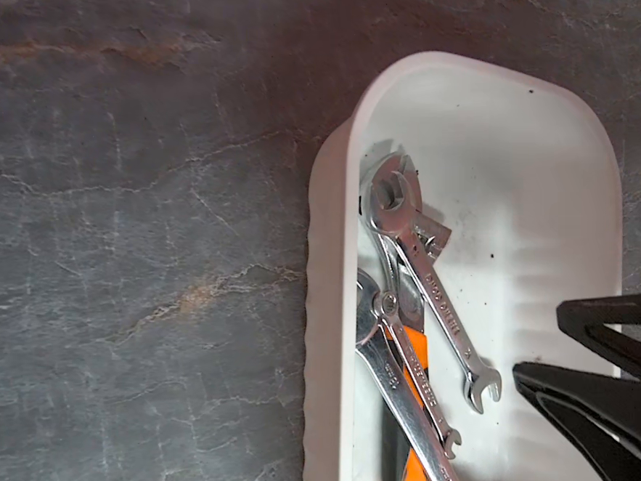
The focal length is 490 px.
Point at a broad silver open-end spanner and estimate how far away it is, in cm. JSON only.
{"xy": [390, 201], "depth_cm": 24.6}
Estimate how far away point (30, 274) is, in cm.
19.0
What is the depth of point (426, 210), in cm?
27.7
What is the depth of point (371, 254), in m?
0.256
